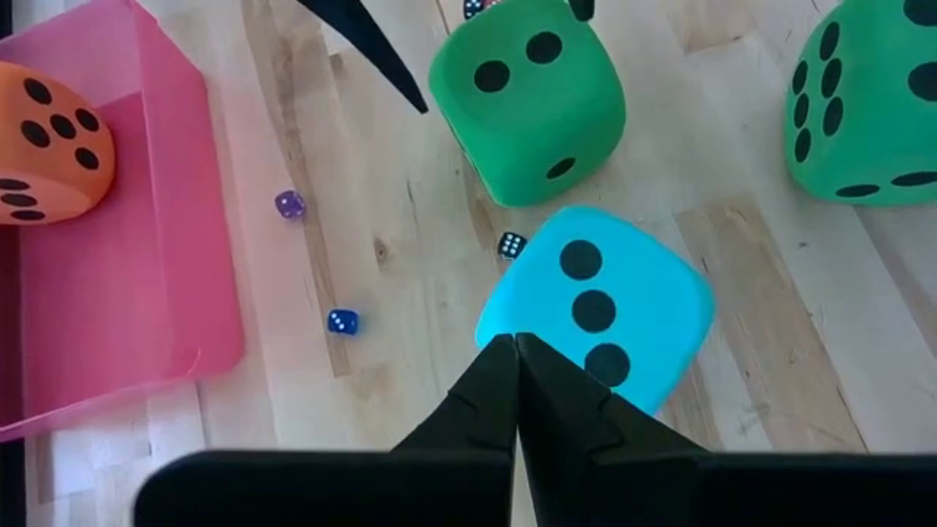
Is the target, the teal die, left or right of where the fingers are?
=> Right
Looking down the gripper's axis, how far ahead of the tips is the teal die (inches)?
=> 2.9in
